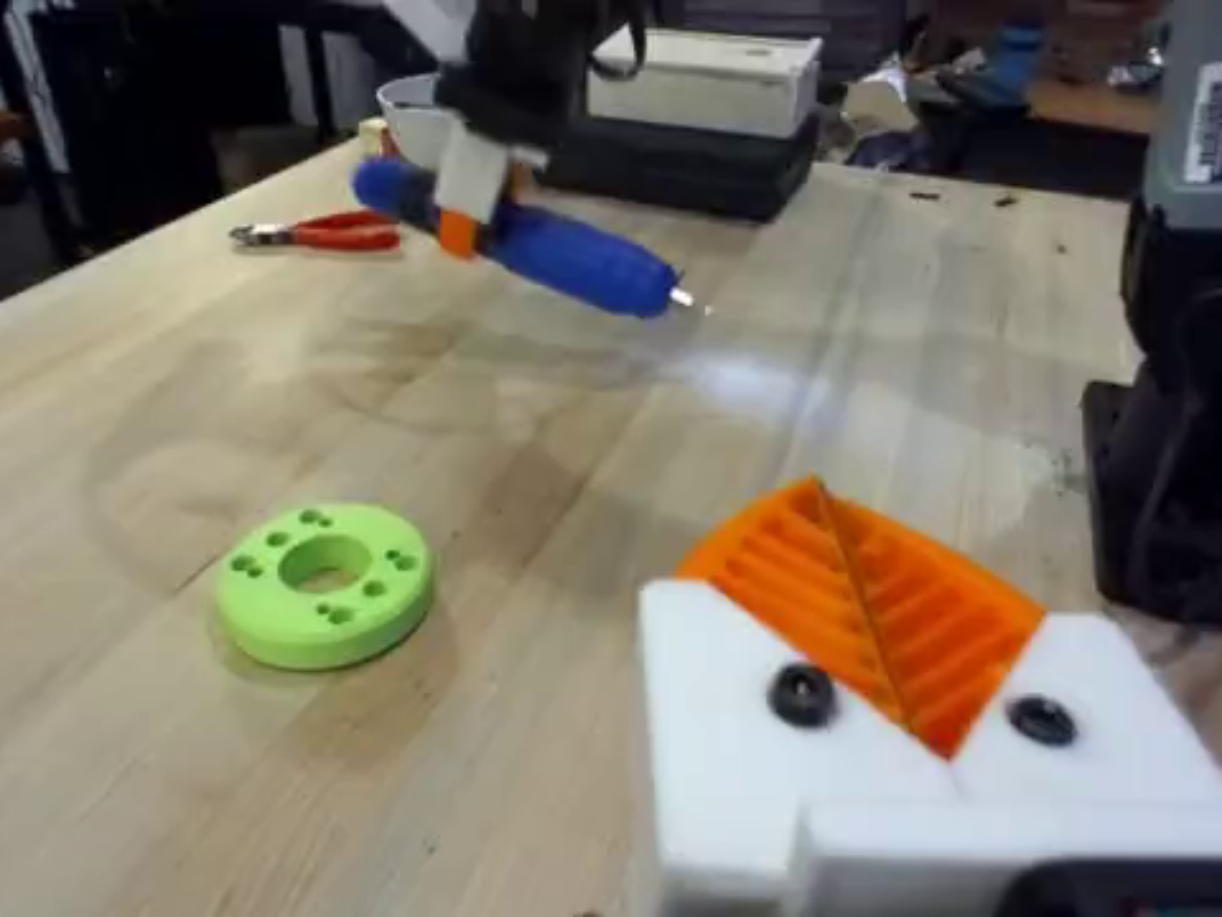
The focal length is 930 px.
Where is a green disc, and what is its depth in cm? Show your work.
Location: (329, 571)
Edges: (217, 587), (431, 587)
Span in pixels = 431 - 217 = 214 px
Real span ~ 8.7 cm
Depth = focal length * real span / span in pixels = 930 * 8.7 / 214 = 37.8 cm
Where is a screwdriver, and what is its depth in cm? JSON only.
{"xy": [561, 253], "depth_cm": 50.0}
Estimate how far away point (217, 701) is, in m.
0.359
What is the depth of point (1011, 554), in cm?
44.1
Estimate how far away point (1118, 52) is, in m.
1.841
